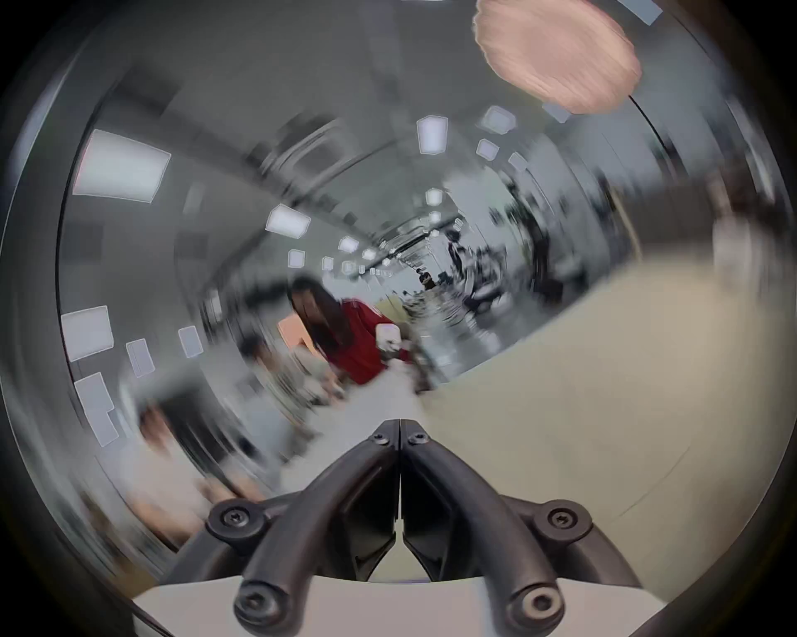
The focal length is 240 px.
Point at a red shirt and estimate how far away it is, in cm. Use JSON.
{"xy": [361, 359], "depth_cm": 125.3}
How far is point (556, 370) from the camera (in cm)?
52.0
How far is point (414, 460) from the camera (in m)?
0.076
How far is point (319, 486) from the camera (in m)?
0.060
